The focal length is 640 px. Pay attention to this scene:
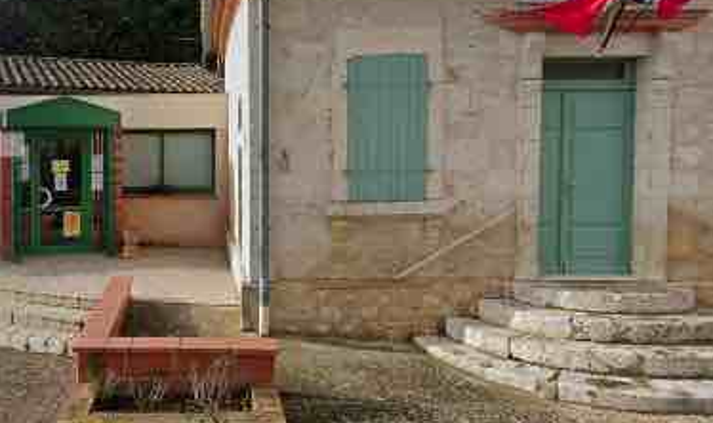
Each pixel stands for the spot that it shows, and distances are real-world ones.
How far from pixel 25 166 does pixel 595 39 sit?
8.09 m

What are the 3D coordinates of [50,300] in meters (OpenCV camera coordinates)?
(-3.46, 1.00, 7.19)

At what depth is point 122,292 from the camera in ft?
21.2

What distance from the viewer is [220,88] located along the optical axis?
39.2 ft

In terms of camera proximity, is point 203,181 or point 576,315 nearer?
point 576,315

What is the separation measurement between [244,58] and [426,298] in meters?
3.19

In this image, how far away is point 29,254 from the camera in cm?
962

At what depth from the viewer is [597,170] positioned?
674cm

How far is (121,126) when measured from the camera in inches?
393

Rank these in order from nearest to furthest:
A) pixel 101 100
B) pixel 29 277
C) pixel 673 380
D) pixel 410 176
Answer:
pixel 673 380 < pixel 410 176 < pixel 29 277 < pixel 101 100

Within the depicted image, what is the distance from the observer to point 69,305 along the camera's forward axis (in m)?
7.08

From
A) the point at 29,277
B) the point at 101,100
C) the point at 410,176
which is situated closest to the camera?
the point at 410,176

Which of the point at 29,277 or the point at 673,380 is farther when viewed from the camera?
the point at 29,277

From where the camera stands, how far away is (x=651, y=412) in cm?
514

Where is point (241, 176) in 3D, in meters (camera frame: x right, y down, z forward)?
(-1.37, -0.42, 7.52)

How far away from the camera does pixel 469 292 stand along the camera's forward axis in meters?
6.62

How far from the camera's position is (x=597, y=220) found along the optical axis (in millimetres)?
6776

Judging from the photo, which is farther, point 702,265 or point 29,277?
point 29,277

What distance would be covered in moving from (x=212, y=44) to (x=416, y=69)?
22.4ft

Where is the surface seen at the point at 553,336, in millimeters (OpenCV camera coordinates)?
(1827, 1151, 5961)

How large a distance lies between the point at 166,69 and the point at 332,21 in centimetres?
859

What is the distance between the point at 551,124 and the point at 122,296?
4.71 meters

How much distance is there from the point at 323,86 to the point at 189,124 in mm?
5049
